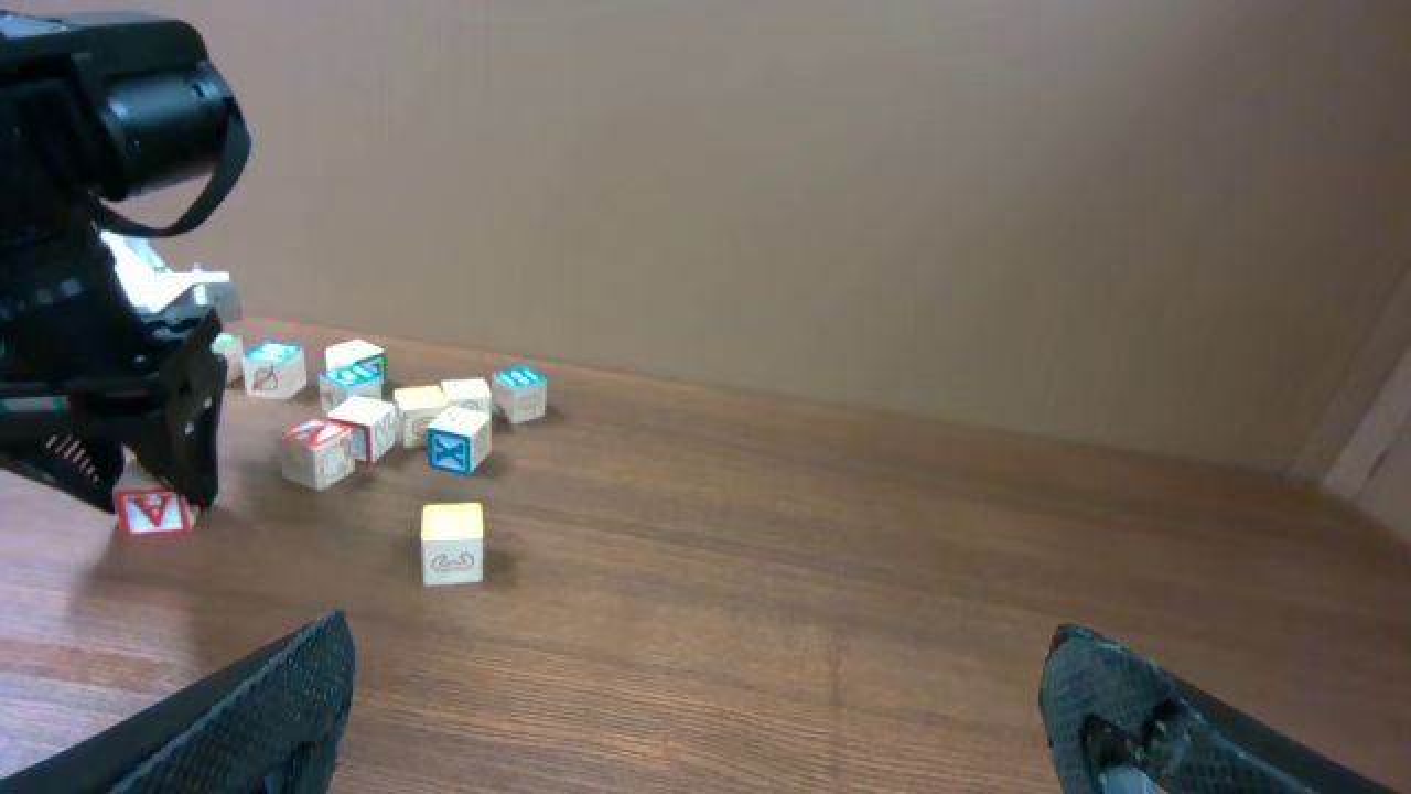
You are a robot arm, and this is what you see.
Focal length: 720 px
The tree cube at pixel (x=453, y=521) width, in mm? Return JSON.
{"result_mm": 29}

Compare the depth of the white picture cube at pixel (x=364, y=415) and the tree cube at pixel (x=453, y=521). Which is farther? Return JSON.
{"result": "white picture cube"}

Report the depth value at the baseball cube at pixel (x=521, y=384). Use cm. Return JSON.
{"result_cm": 52.4}

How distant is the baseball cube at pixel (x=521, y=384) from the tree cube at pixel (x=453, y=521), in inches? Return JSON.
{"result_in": 6.8}

